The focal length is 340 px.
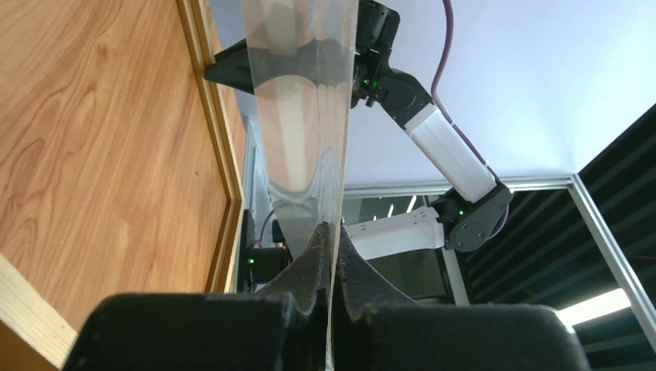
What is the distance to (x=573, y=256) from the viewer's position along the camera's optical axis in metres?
2.673

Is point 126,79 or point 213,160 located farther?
point 213,160

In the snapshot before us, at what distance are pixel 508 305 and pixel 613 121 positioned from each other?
102.5 cm

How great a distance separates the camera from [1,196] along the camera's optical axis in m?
0.133

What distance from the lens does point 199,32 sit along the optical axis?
35.6 cm

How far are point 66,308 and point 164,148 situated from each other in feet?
0.508

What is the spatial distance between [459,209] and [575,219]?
273.4 cm

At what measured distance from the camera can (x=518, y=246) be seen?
120.40 inches

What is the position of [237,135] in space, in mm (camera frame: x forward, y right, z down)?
(572, -165, -91)

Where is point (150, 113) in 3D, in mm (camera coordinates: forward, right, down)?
(263, -146, -60)

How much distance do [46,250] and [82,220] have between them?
2.8 centimetres

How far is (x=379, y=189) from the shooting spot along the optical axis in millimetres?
970

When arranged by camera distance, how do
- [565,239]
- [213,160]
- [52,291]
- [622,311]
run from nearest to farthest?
[52,291], [213,160], [622,311], [565,239]

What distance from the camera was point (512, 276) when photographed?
10.474 ft

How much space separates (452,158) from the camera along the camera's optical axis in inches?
19.70

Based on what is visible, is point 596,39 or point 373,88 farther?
point 596,39

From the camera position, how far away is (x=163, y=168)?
282 millimetres

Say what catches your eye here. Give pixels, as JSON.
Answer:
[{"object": "clear pane", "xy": [309, 116]}]
